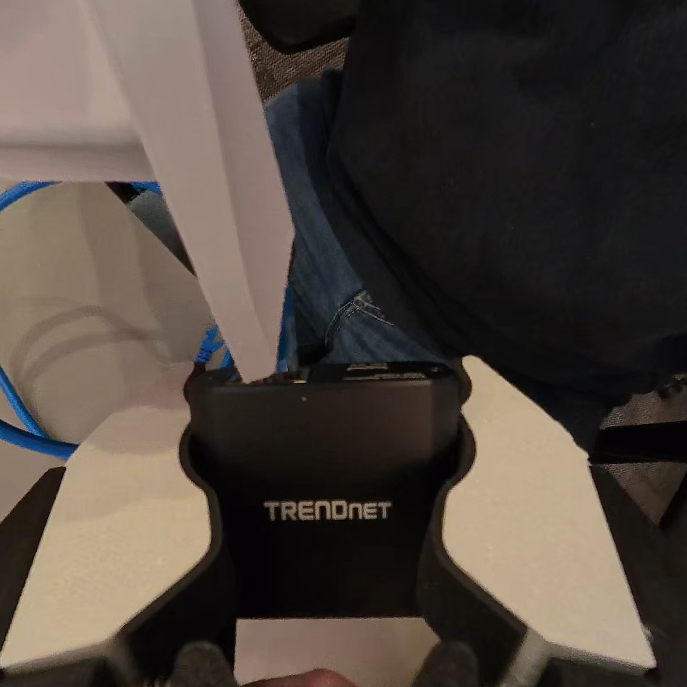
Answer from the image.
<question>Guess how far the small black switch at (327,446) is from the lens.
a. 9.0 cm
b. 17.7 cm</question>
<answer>a. 9.0 cm</answer>
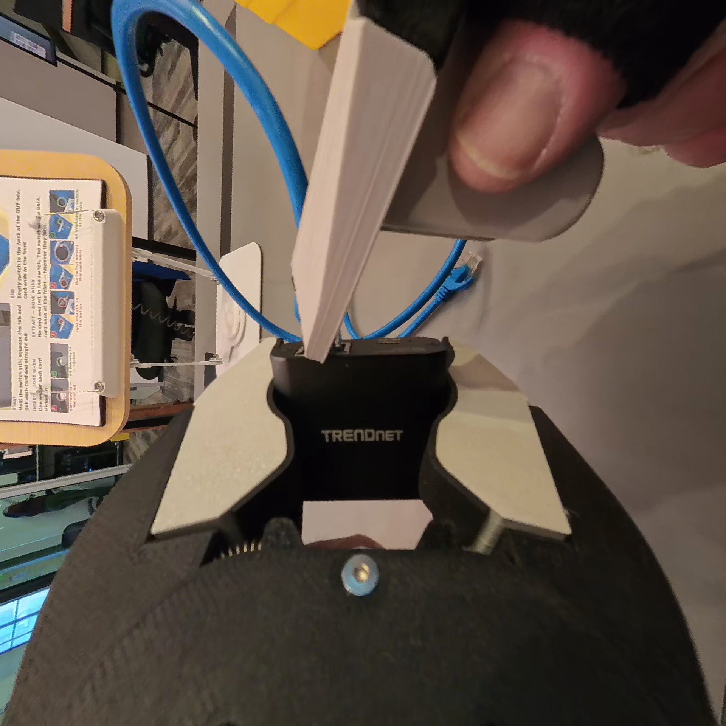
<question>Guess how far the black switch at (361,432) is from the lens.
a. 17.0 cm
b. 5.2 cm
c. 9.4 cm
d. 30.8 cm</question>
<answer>c. 9.4 cm</answer>
